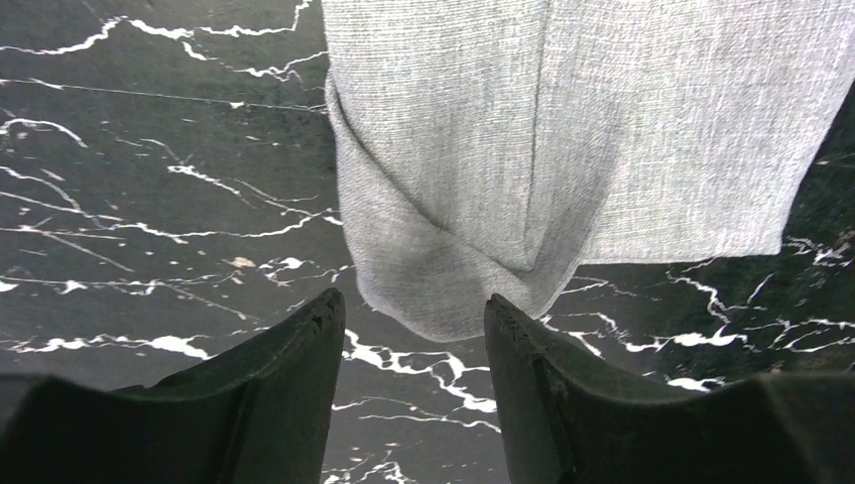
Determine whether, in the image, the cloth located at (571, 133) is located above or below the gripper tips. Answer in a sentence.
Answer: In the image, the cloth located at (571, 133) is above the gripper tips.
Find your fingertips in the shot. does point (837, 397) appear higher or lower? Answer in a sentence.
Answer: In the shot, point (837, 397) appears lower than the fingertips.
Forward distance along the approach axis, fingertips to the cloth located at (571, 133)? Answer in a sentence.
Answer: Measured along the approach axis, the fingertips are short of the cloth by 42 mm.
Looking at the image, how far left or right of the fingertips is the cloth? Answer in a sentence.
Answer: Relative to the jaws, the side-to-side position of the cloth is 54 mm right.
